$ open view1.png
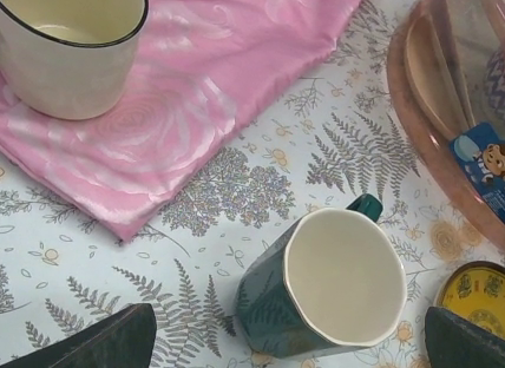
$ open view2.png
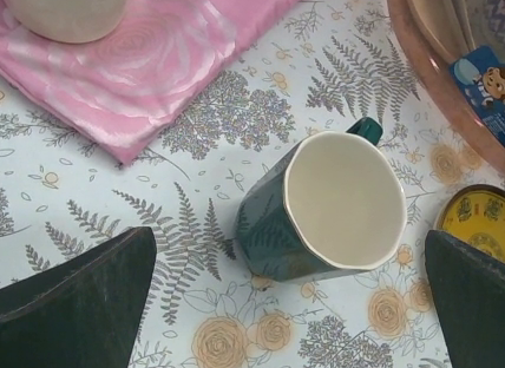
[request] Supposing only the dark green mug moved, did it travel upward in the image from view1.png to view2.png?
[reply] Yes.
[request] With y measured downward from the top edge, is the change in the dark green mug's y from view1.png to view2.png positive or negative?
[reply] Negative.
